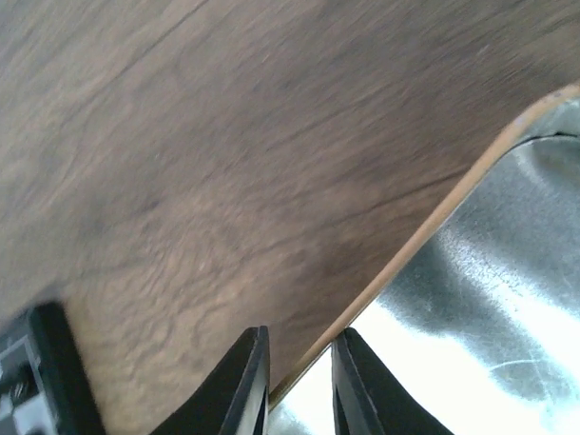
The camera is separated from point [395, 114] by 13 cm.
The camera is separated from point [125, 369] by 20 cm.
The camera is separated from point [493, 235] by 12 cm.
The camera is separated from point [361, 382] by 6 cm.
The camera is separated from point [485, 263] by 12 cm.
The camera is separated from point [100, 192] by 21 cm.
